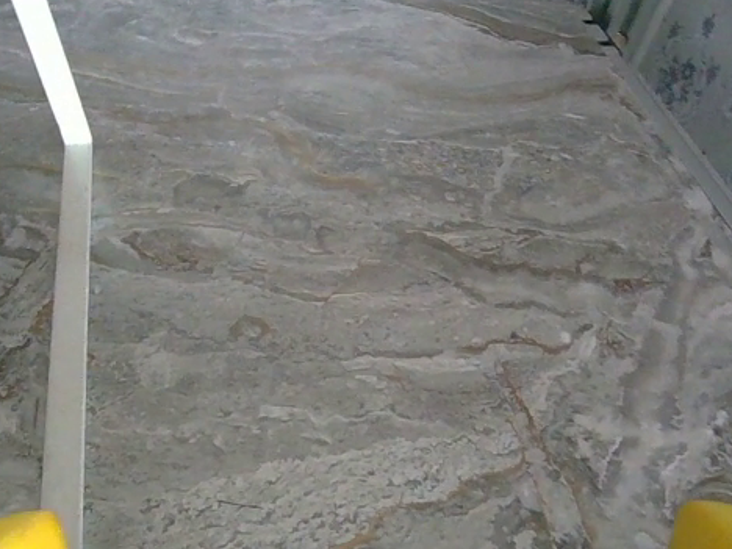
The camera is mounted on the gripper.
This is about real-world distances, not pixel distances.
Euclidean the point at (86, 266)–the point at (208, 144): 9.0cm
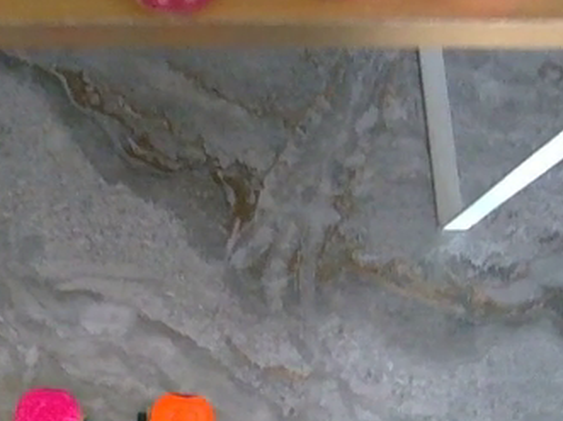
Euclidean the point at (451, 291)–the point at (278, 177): 9.7cm
